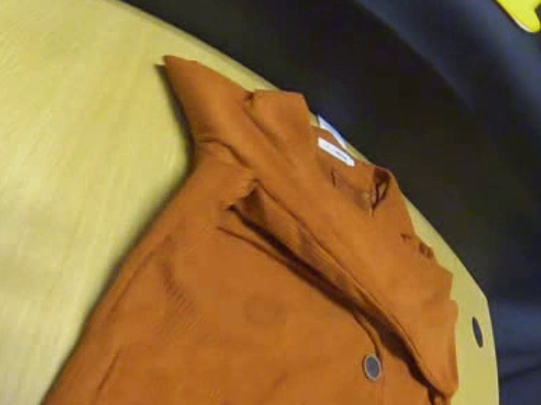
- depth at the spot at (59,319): 17.9 cm
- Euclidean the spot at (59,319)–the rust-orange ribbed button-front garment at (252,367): 12.0 cm
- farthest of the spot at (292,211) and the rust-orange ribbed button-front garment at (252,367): the spot at (292,211)
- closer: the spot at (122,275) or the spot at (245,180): the spot at (122,275)
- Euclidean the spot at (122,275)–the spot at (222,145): 15.0 cm
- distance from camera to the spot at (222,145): 32.6 cm
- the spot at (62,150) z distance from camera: 24.7 cm
